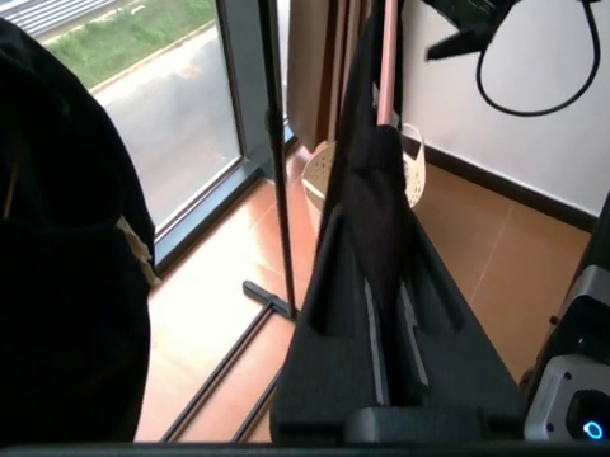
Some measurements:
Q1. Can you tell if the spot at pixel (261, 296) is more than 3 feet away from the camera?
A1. yes

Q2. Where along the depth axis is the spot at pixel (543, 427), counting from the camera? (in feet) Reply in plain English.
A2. I'd estimate 1.3 feet.

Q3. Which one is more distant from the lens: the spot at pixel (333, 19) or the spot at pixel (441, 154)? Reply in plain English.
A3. The spot at pixel (441, 154) is the farther one.

